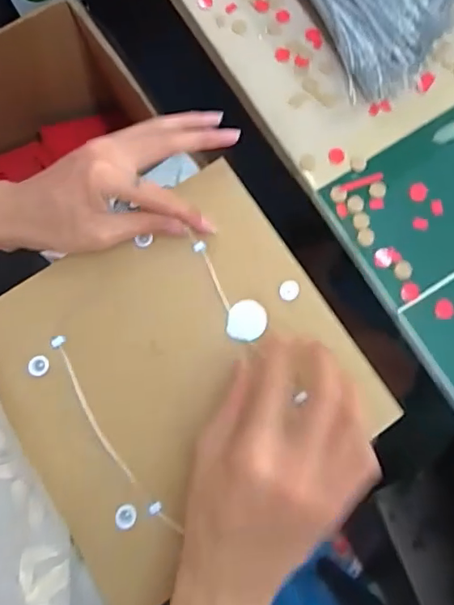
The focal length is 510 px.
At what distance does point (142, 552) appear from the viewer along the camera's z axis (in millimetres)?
363

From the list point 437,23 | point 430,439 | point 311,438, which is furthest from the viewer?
point 430,439

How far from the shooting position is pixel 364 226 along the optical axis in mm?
428

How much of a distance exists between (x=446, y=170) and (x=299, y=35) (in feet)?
0.593

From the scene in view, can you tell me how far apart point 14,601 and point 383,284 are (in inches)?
12.53

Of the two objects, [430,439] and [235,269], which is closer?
[235,269]

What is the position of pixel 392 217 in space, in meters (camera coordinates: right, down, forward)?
(0.141, -0.076, 0.428)

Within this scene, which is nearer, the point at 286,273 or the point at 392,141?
the point at 286,273

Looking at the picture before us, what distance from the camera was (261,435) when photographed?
0.302 meters

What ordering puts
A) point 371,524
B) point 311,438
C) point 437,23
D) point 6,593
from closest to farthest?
point 6,593
point 311,438
point 437,23
point 371,524

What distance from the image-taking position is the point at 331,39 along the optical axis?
0.426 meters

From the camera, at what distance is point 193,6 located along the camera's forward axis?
43.4 centimetres

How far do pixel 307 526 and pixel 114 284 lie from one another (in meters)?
0.188

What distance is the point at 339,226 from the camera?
43.2cm

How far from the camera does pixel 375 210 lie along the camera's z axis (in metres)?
0.429

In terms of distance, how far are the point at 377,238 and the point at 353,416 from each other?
0.181m

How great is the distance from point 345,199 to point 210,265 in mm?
145

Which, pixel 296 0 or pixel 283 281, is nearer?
pixel 283 281

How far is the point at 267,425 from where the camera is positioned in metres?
0.304

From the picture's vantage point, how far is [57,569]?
11.63 inches

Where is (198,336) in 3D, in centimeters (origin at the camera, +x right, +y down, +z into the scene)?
(-2.0, 1.9, 36.4)

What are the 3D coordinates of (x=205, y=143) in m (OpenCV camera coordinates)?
(-0.014, -0.113, 0.339)

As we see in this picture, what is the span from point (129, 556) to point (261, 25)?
1.422 feet
